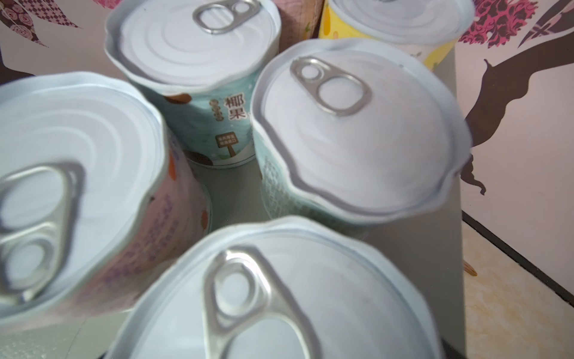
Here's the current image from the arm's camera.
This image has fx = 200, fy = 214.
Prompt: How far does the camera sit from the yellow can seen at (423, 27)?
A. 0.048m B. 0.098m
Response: B.

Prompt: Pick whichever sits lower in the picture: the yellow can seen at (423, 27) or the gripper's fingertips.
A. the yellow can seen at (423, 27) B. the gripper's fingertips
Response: B.

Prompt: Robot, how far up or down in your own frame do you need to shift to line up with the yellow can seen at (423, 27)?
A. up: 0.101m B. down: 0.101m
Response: A.

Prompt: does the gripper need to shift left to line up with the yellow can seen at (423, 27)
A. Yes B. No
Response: B.

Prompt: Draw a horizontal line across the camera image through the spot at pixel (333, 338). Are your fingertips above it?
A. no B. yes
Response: B.

